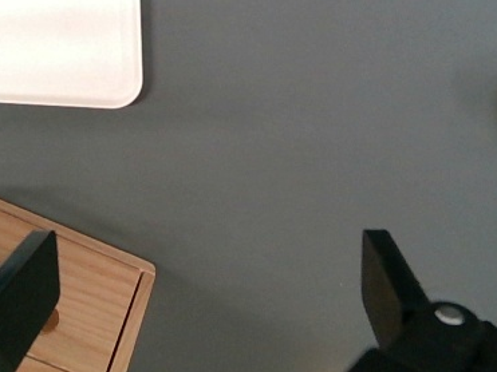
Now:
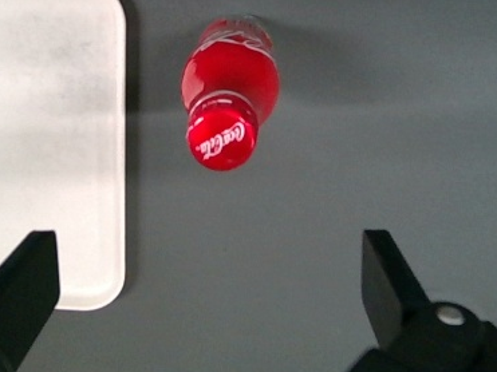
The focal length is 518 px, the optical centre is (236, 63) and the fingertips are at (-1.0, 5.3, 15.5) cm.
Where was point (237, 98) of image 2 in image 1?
out of view
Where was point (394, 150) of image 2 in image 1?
out of view
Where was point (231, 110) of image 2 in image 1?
out of view
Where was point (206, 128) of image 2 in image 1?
out of view
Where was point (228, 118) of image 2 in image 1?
out of view
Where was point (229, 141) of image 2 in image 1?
out of view
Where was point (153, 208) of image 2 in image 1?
[164, 27]
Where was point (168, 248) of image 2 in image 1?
[175, 59]
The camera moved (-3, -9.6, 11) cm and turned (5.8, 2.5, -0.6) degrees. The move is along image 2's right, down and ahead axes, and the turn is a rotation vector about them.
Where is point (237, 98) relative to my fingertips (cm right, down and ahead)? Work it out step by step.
Same point in image 1: out of view, so can't triangulate
Depth: about 20.5 cm
Right of the camera = (x - centre x) * depth / focal length = (237 - 236) * 20.5 / 518 = 0.0 cm
Down from the camera = (y - centre y) * depth / focal length = (98 - 63) * 20.5 / 518 = 1.4 cm
From the fingertips = (right, down, depth) - fingertips = (0.0, 1.4, 20.5) - (-1.0, 5.3, 15.5) = (1.0, -3.9, 5.0) cm
Between the fingers? no
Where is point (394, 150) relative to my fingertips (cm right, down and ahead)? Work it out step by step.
Same point in image 1: out of view, so can't triangulate
Depth: about 38.4 cm
Right of the camera = (x - centre x) * depth / focal length = (394 - 236) * 38.4 / 518 = 11.7 cm
Down from the camera = (y - centre y) * depth / focal length = (150 - 63) * 38.4 / 518 = 6.4 cm
From the fingertips = (right, down, depth) - fingertips = (11.7, 6.4, 38.4) - (-1.0, 5.3, 15.5) = (12.7, 1.1, 22.9) cm
Between the fingers? no
